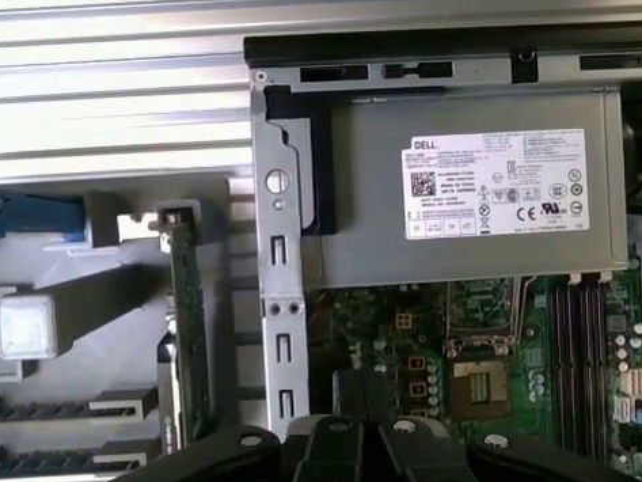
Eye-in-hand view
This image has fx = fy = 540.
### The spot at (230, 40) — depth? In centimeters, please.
37.2 cm from the camera.

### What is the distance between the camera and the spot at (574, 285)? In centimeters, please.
It's roughly 36.1 cm from the lens.

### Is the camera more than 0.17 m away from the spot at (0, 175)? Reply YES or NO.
YES

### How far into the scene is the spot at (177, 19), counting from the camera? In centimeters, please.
Approximately 37.1 cm.

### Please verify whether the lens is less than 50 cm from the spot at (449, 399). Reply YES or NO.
YES

